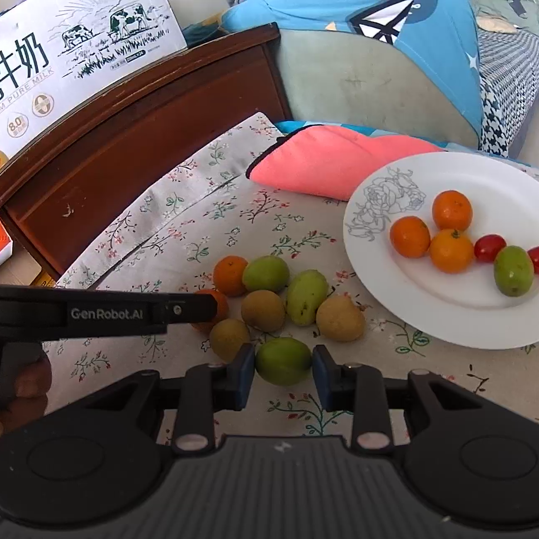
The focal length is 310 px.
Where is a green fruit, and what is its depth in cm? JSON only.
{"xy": [283, 360], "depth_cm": 13.1}
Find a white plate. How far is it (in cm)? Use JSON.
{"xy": [535, 199], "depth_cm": 19.7}
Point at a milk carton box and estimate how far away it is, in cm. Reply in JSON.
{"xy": [58, 62], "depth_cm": 23.9}
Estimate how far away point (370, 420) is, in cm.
6.5
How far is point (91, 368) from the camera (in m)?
0.235
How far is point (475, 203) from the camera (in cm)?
22.4
